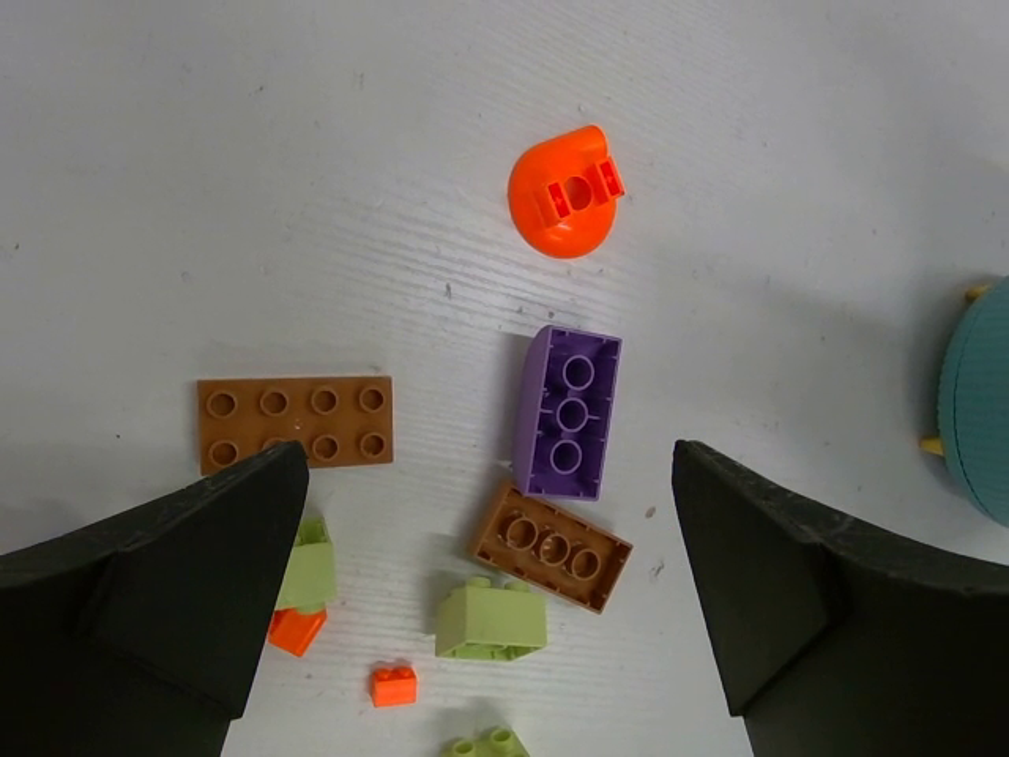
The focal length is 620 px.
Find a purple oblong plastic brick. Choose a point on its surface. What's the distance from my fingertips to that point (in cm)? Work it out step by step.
Where the fingertips would meet: pixel (484, 454), depth ≈ 14.9 cm
Purple oblong plastic brick: pixel (569, 374), depth ≈ 24.1 cm
Ahead = object depth - fingertip depth = 24.1 - 14.9 = 9.2 cm
Right of the fingertips ≈ 3.0 cm
Down from the fingertips ≈ -2.1 cm
Straight-line distance = √(ahead² + right² + down²) = √(9.2² + 3.0² + (-2.1)²) = 9.9 cm
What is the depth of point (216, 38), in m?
0.203
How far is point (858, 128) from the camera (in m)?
0.305
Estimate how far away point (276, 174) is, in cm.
21.1
